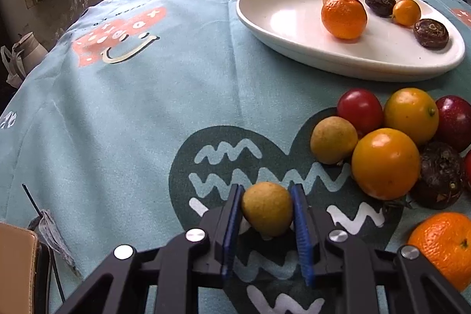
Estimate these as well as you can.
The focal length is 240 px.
Input: To shrink the gap between the small yellow-green fruit located at (266, 208) and the tangerine located at (344, 16), which way in the picture should the small yellow-green fruit located at (266, 208) be slid, right or left?
Output: right
Input: Were the small yellow-green fruit located at (266, 208) swapped with the tangerine located at (344, 16), would the small yellow-green fruit located at (266, 208) move toward the right side of the frame?
Output: yes
Input: Using screen coordinates where y increases downward, is the dy needed to move a cursor from the tangerine located at (344, 16) to the small yellow-green fruit located at (266, 208) negative or positive?
Output: positive
Input: Pushing a blind up over this picture from the bottom, which disappears first: the small yellow-green fruit located at (266, 208) or the tangerine located at (344, 16)?
Output: the small yellow-green fruit
